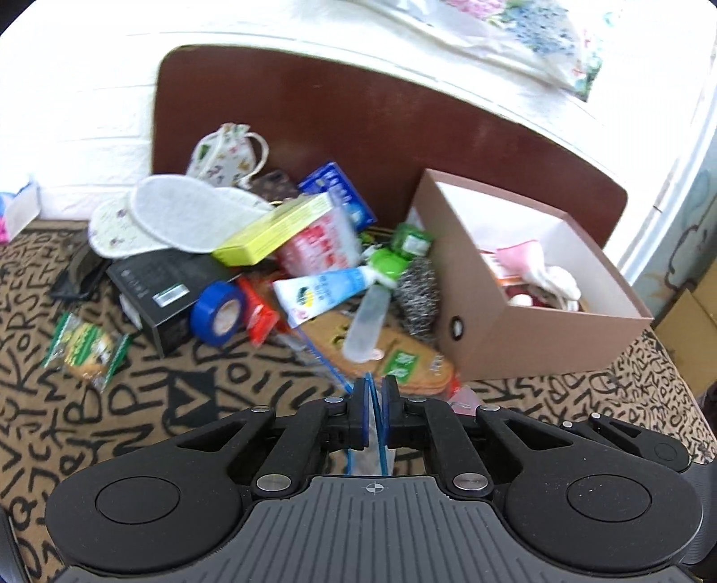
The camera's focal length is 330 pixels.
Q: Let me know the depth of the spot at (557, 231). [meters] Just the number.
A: 0.552
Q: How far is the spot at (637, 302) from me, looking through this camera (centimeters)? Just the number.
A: 38.5
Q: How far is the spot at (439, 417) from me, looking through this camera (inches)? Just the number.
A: 3.6
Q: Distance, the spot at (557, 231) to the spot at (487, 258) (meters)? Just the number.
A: 0.207
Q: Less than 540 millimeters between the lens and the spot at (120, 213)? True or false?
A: True
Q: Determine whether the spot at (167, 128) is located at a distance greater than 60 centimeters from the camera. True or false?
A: False
